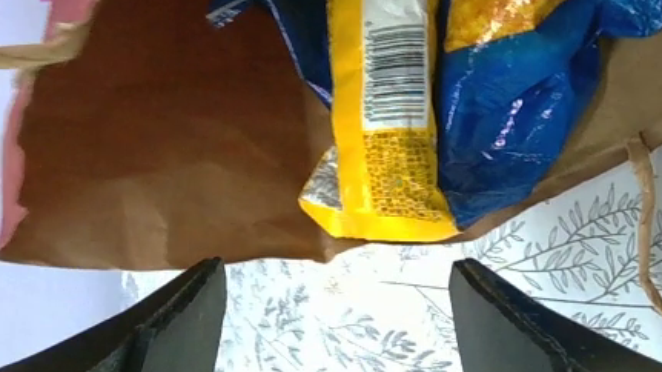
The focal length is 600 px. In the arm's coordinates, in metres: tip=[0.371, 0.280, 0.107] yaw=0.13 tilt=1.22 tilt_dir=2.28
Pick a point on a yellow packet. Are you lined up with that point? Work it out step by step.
Yellow packet: at (381, 54)
Going straight down, the gripper lands at: (581, 257)
Gap right in the picture ≈ -0.021 m
Gap up in the picture ≈ 0.064 m
Picture right, in the arm's axes = (cos(yaw), sin(yaw)) = (cos(0.13), sin(0.13)) = (0.992, 0.130)
Picture up, in the arm's axes = (-sin(yaw), cos(yaw)) = (-0.130, 0.992)
Move = gap right · picture right + gap up · picture up = -0.021 · (0.992, 0.130) + 0.064 · (-0.130, 0.992) = (-0.029, 0.061) m
New position = tip + move = (0.371, 0.280) + (-0.029, 0.061) = (0.342, 0.341) m
Length of the move = √((-0.029)² + 0.061²) = 0.068 m
Lined up (within 0.02 m)? 0.068 ≥ 0.02, so no
